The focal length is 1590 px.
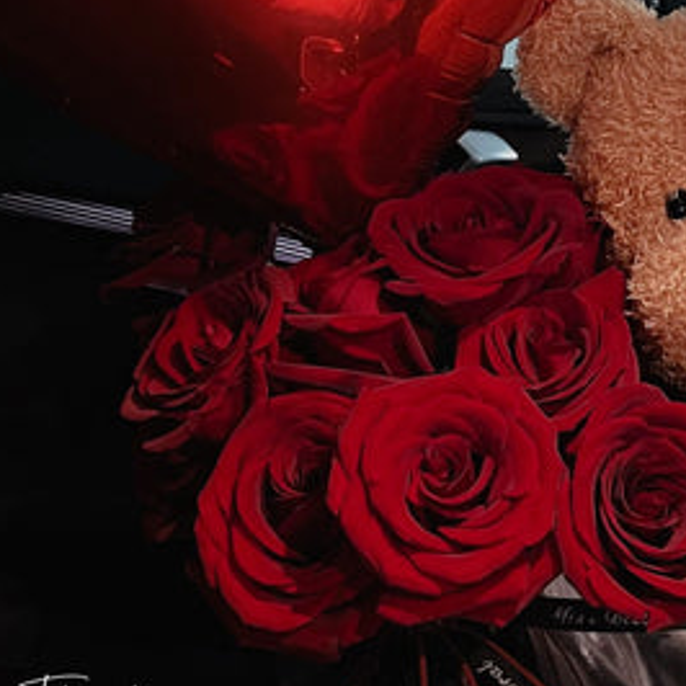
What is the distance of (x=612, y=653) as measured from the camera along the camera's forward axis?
823 mm

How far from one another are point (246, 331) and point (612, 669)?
0.26 metres

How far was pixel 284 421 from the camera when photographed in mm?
732

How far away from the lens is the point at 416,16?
0.73 meters

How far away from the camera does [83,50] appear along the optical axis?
2.54 feet

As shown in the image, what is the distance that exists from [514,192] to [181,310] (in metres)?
0.18

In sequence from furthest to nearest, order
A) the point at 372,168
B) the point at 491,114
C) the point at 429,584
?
the point at 491,114
the point at 372,168
the point at 429,584

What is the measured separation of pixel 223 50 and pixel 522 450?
233 mm

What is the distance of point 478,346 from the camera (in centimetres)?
74

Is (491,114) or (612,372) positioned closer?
(612,372)

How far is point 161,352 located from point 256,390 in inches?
3.0

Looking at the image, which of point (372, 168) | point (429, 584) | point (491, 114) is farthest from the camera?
point (491, 114)

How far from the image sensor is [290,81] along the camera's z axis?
748 millimetres

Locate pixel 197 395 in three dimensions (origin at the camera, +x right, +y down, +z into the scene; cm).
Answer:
(-7, 2, 77)

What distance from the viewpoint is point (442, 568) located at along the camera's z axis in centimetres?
66

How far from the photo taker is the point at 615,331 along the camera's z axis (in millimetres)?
737

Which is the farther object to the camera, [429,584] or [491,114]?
[491,114]

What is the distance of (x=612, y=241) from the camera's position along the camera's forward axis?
2.75 feet

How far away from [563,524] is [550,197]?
0.61ft

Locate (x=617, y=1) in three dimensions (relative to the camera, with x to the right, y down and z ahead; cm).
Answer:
(15, -19, 85)

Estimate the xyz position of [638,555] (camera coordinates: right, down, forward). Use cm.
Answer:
(13, 9, 68)

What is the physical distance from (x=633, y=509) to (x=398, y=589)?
11 centimetres

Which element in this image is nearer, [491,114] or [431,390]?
[431,390]
